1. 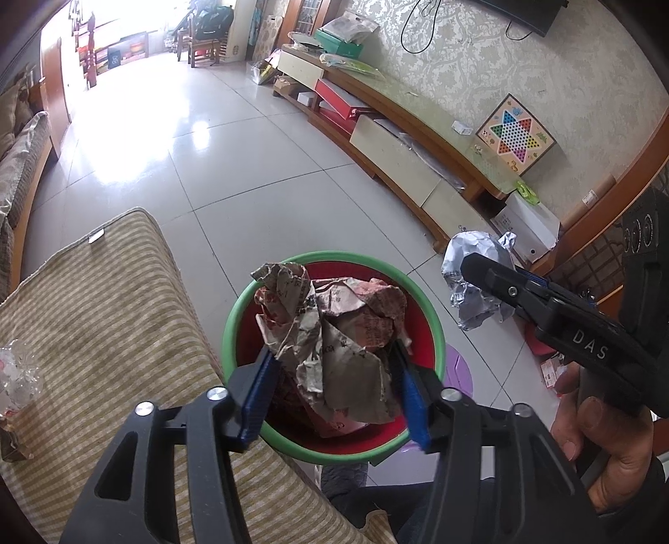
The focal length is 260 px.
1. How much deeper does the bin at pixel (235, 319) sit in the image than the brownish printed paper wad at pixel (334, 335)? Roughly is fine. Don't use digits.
one hundred forty-three millimetres
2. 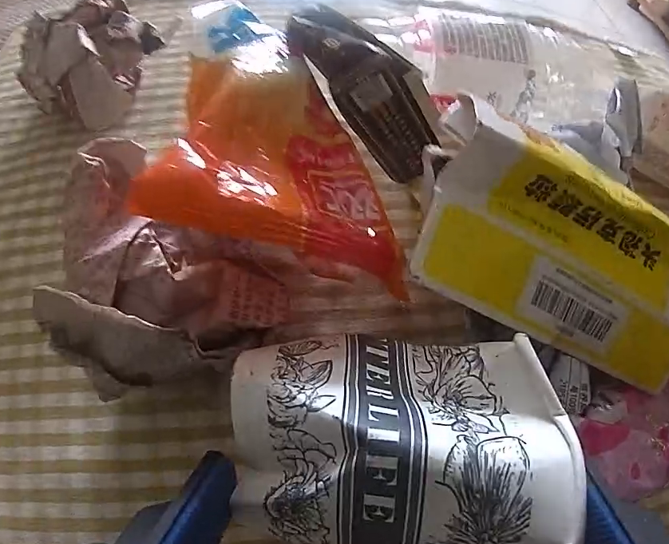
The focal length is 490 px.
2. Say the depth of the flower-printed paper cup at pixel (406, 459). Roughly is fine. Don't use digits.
ninety-four millimetres
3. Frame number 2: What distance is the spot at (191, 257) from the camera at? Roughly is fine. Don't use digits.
one hundred twenty-seven millimetres
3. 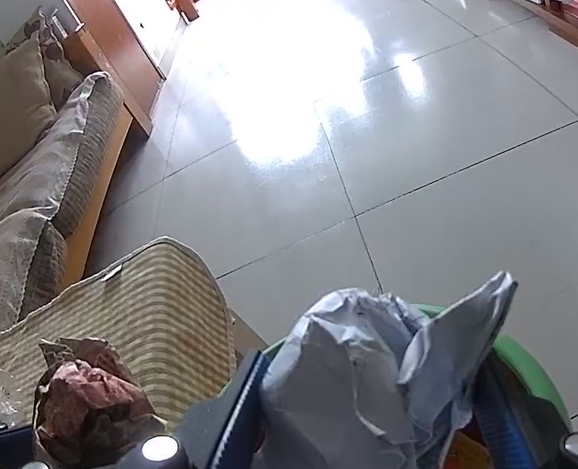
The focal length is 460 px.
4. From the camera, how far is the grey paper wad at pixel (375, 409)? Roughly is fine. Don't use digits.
ninety-five millimetres
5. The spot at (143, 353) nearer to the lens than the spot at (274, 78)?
yes
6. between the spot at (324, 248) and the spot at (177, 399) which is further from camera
the spot at (324, 248)
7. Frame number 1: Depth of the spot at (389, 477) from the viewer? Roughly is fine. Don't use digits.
five hundred fifty-five millimetres
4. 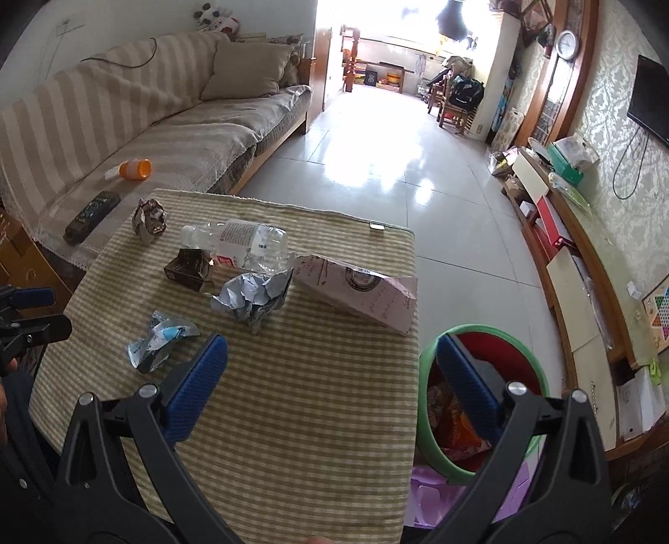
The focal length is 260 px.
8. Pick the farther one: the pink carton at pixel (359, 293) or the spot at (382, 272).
the spot at (382, 272)
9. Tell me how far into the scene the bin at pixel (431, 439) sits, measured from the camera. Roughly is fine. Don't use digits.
two hundred thirty-two millimetres
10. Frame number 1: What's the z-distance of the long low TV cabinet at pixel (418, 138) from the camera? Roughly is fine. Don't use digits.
eight hundred forty-eight millimetres
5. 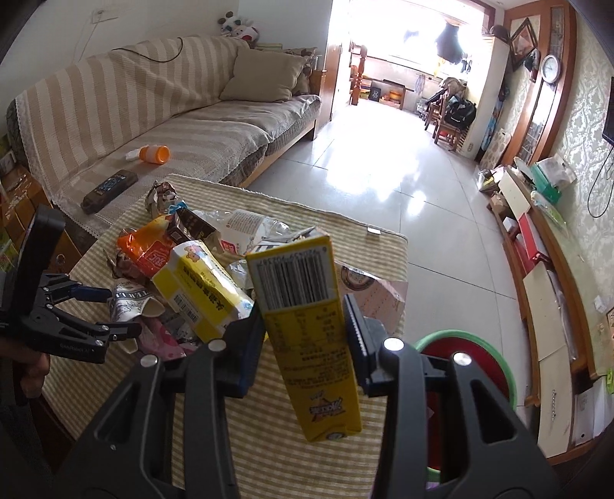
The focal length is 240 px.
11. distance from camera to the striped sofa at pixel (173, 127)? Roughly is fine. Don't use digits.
eight hundred ninety-nine millimetres
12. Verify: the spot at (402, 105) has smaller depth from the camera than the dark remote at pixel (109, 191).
no
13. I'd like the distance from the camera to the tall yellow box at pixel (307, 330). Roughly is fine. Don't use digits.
one hundred millimetres
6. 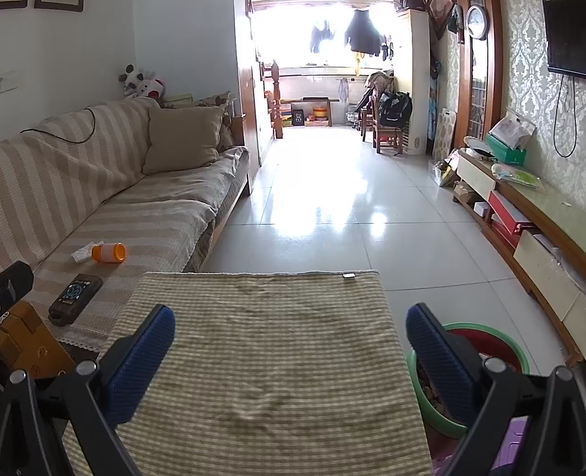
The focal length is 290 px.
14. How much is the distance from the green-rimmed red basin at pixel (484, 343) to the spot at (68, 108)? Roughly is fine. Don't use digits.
two thousand thirty-four millimetres
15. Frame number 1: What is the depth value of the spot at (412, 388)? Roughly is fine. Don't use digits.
eighty millimetres
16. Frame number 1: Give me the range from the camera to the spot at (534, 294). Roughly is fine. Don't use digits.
ninety-eight millimetres
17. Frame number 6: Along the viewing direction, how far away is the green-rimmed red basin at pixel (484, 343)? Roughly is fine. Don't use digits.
four hundred fifty-seven millimetres
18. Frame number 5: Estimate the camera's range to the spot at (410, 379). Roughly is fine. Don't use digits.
fifty-eight millimetres
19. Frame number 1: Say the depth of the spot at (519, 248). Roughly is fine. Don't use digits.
seven hundred ninety millimetres
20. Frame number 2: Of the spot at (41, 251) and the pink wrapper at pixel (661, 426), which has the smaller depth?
the pink wrapper at pixel (661, 426)
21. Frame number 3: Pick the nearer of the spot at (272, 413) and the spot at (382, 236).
the spot at (272, 413)
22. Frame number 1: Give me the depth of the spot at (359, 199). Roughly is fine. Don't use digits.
one thousand forty-nine millimetres
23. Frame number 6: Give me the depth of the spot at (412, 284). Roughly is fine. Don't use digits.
one thousand two hundred eleven millimetres
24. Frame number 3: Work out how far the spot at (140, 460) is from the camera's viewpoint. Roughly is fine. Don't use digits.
seventy-five millimetres
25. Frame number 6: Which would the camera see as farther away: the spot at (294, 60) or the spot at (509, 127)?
the spot at (294, 60)
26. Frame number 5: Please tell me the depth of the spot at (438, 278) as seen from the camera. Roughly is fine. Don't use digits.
nine hundred forty-three millimetres
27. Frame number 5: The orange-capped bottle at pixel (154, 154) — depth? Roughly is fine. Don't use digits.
five hundred ninety-seven millimetres
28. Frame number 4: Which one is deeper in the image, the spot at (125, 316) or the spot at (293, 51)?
the spot at (293, 51)
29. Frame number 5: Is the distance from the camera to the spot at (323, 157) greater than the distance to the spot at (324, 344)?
yes
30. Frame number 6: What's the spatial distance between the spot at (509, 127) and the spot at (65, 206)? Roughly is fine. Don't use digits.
two thousand five hundred sixty-seven millimetres
